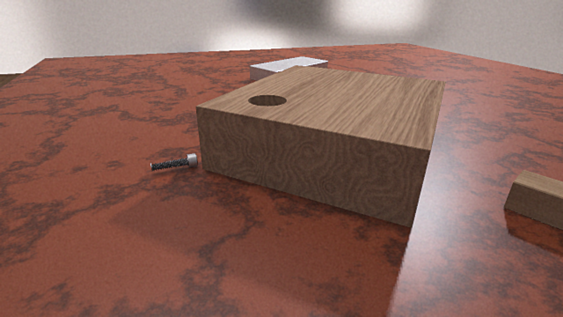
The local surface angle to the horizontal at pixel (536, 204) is 90 deg.
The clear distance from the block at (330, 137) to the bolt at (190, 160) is 4 millimeters.
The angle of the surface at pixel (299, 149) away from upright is 0 deg.
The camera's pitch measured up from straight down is 63 deg.
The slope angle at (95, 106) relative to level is 0 deg.
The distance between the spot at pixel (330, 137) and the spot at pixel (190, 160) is 137 millimeters.
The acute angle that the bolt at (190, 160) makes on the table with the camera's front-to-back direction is 66 deg.
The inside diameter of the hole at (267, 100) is 35 millimeters.
